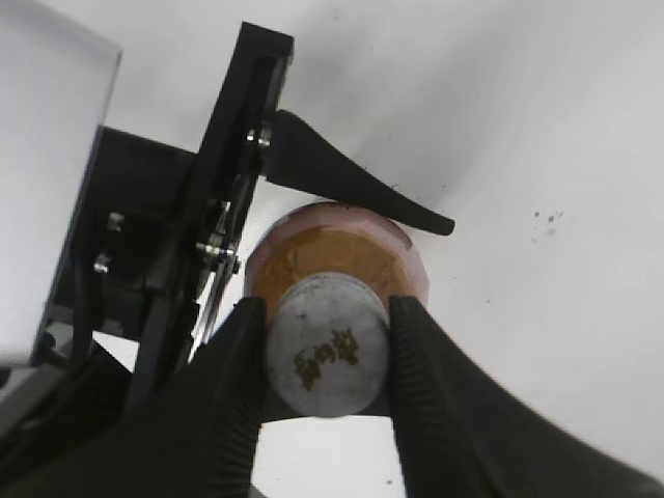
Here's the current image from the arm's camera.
How close are the fingertips to the small round light-grey ribbed cap @ column 327, row 356, distance-wise?
=> 1.2 cm.
